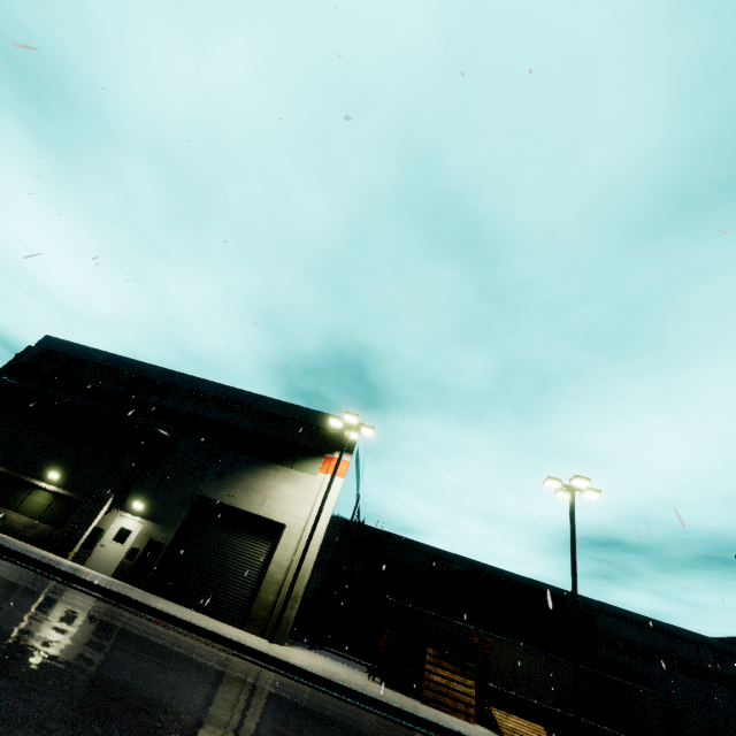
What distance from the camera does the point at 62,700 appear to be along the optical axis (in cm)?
347

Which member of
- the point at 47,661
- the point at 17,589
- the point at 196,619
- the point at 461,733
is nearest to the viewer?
the point at 47,661

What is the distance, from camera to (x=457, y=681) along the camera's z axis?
14.1m

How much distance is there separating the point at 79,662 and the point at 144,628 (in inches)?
204

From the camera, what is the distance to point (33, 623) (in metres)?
5.65

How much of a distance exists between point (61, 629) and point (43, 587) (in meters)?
4.71

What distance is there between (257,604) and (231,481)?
603cm

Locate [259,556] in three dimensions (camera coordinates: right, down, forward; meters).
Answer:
(-5.26, 9.10, 17.81)

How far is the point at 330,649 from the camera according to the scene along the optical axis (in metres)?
30.2

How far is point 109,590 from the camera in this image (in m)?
11.1

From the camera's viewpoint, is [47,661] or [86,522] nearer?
[47,661]

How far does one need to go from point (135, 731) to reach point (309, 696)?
21.4 feet

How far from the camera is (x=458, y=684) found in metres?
14.0

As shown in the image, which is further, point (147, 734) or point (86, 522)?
point (86, 522)

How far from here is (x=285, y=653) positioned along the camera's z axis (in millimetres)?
12438

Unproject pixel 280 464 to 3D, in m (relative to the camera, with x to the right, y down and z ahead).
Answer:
(-4.89, 5.33, 20.44)

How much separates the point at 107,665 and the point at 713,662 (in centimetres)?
4908

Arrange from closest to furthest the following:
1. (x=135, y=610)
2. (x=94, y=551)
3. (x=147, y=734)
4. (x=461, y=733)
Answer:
1. (x=147, y=734)
2. (x=461, y=733)
3. (x=135, y=610)
4. (x=94, y=551)

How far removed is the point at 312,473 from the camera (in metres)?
20.1

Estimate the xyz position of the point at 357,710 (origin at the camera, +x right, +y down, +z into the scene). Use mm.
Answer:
(-266, 8345, 8977)

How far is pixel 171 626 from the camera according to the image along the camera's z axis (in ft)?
34.1

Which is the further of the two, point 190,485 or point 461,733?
point 190,485

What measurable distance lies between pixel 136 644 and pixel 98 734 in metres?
4.78
